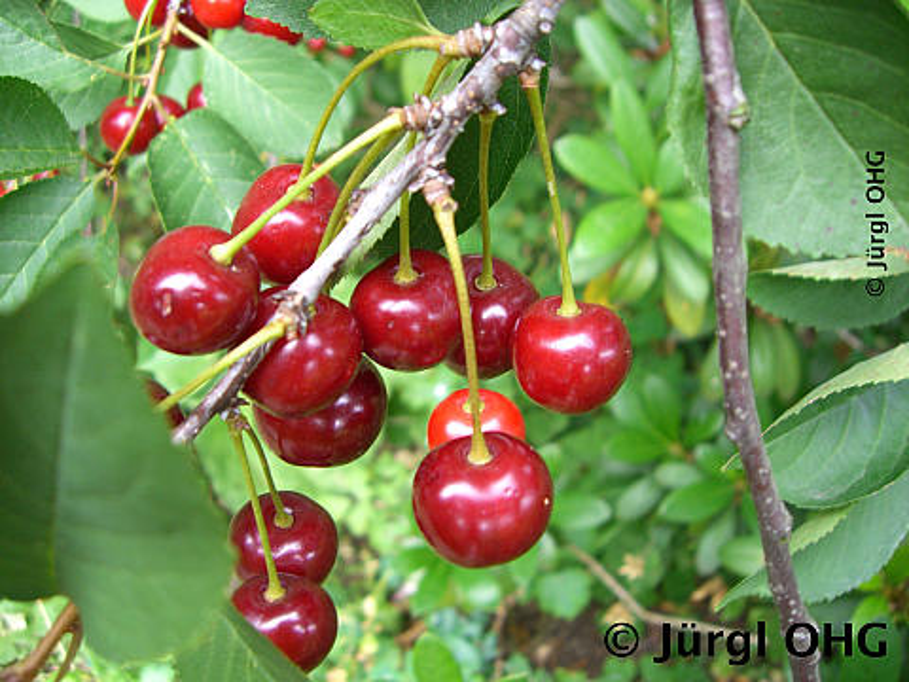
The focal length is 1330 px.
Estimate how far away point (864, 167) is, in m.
0.204
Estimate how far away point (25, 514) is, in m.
0.167
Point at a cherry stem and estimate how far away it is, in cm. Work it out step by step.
Pixel: (466, 324)
Endpoints: (445, 196), (483, 463)
Size in pixels = sqrt((483 - 445)^2 + (463 - 196)^2) = 270 px
Actual size ≈ 4.1 cm
Distance = focal length * actual size / size in pixels = 1330 * 4.1 / 270 = 20.2 cm
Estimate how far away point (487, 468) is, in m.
0.206
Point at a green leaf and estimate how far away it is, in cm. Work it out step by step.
Pixel: (269, 93)
Endpoints: (209, 50), (339, 141)
Size in pixels = sqrt((339 - 209)^2 + (141 - 50)^2) = 159 px
Actual size ≈ 3.8 cm
Distance = focal length * actual size / size in pixels = 1330 * 3.8 / 159 = 31.8 cm
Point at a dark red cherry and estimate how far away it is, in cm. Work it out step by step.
Pixel: (483, 501)
Endpoints: (413, 512), (552, 489)
Size in pixels = sqrt((552 - 413)^2 + (512 - 489)^2) = 141 px
Actual size ≈ 2.2 cm
Distance = focal length * actual size / size in pixels = 1330 * 2.2 / 141 = 20.8 cm
